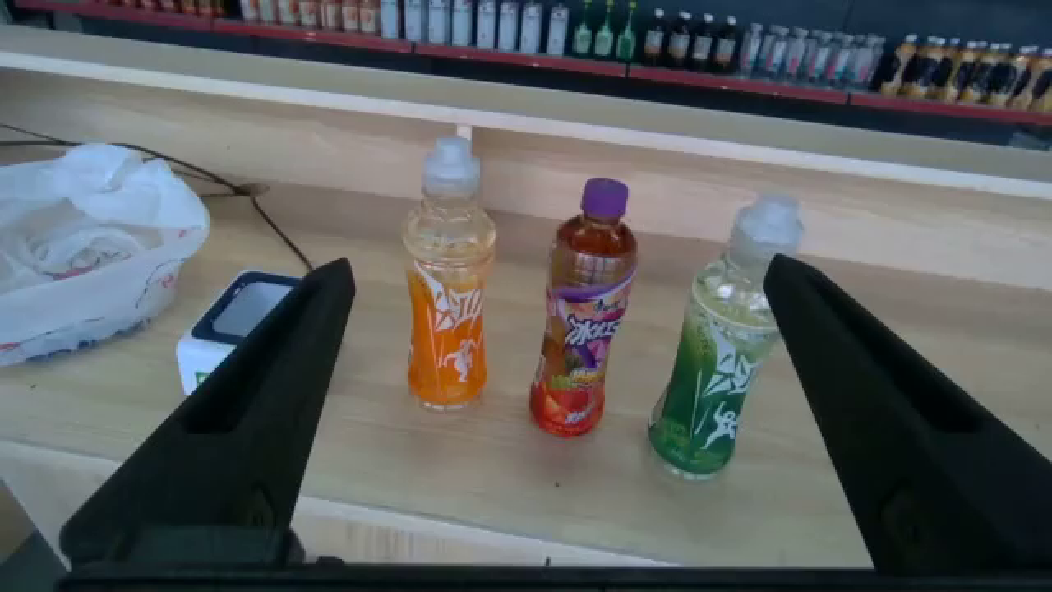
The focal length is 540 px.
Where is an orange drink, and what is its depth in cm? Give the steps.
Position in the image: (451, 313)
Endpoints: (408, 273), (487, 273)
Size in pixels = 487 − 408 = 79 px
Actual size ≈ 5.3 cm
Distance = focal length × actual size / size in pixels = 540 × 5.3 / 79 = 36.2 cm
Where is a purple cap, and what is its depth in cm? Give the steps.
Position in the image: (605, 199)
Endpoints: (582, 198), (627, 198)
Size in pixels = 627 − 582 = 45 px
Actual size ≈ 2.3 cm
Distance = focal length × actual size / size in pixels = 540 × 2.3 / 45 = 27.6 cm
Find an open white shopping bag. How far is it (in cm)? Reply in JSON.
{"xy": [83, 239], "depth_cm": 58.2}
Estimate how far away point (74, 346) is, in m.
0.446
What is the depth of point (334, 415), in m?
0.426
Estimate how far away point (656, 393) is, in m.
0.459
